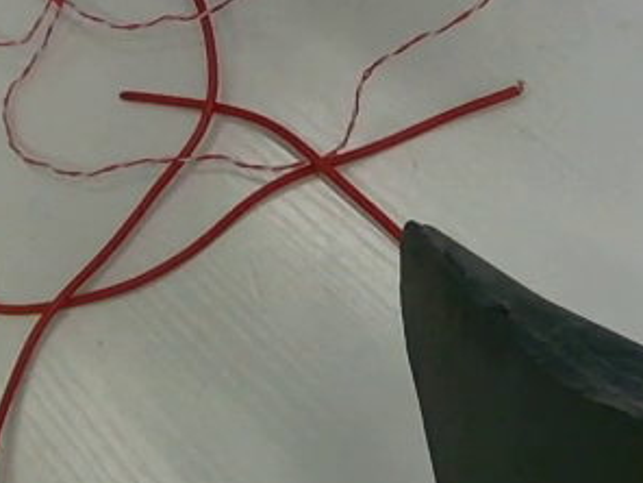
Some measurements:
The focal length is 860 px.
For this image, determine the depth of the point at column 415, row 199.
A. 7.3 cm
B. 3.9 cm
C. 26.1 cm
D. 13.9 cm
C
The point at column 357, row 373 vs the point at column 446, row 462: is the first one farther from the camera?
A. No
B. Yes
B
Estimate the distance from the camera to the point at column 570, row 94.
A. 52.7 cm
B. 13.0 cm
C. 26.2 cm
C
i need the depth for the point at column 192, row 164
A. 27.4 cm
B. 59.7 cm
A
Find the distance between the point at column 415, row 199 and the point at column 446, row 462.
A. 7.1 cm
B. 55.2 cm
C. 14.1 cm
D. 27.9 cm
C
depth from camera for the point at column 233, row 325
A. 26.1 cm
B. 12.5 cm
A
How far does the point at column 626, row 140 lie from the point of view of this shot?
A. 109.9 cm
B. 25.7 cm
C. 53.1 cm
B
